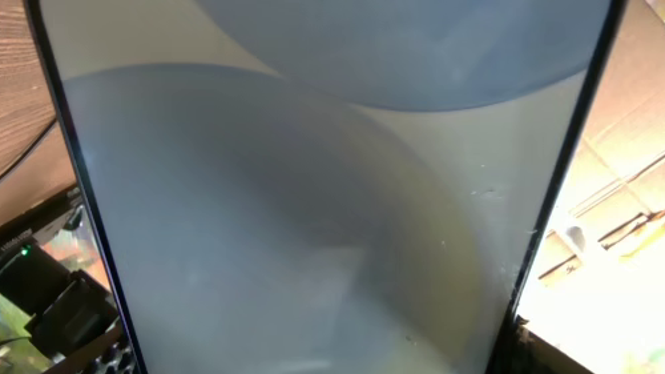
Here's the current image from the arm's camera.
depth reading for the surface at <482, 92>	7 cm
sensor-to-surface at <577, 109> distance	7 cm
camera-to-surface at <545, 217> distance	8 cm
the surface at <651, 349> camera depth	110 cm
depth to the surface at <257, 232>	8 cm
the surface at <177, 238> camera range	7 cm
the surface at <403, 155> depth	7 cm
